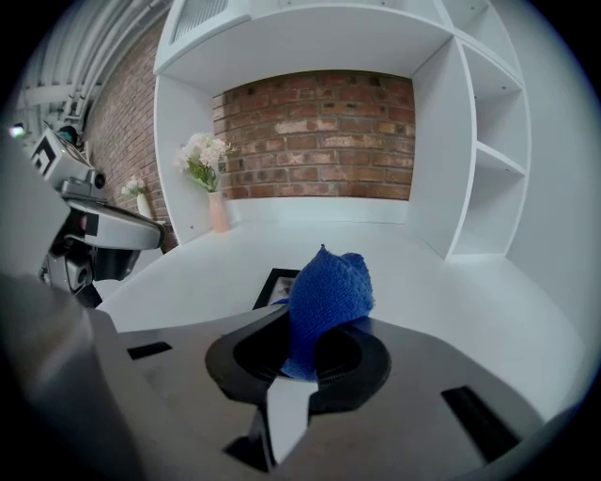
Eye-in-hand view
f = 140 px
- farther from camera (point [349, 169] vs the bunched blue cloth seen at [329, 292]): point [349, 169]
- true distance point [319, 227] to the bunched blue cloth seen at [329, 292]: 366 millimeters
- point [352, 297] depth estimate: 71 millimeters
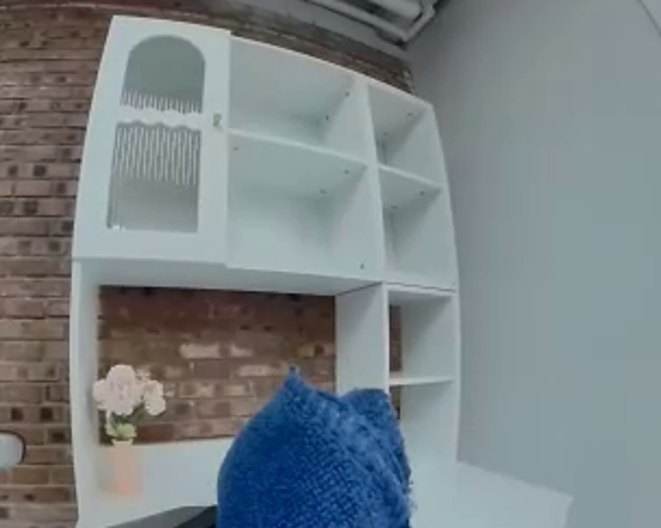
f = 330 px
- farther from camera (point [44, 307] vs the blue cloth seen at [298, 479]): point [44, 307]
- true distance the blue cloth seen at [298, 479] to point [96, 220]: 655 millimeters
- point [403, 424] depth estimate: 1062 millimeters
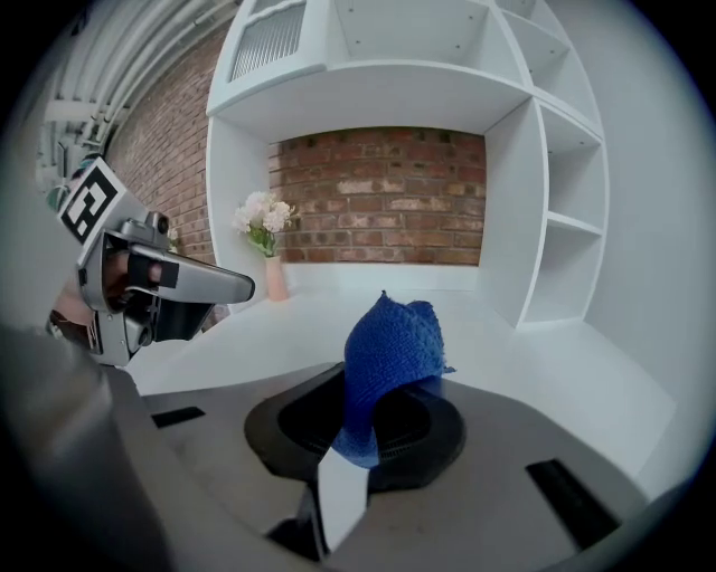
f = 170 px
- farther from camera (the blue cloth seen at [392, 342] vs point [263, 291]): point [263, 291]
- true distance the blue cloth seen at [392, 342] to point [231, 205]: 500 millimeters
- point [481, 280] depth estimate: 460 millimeters
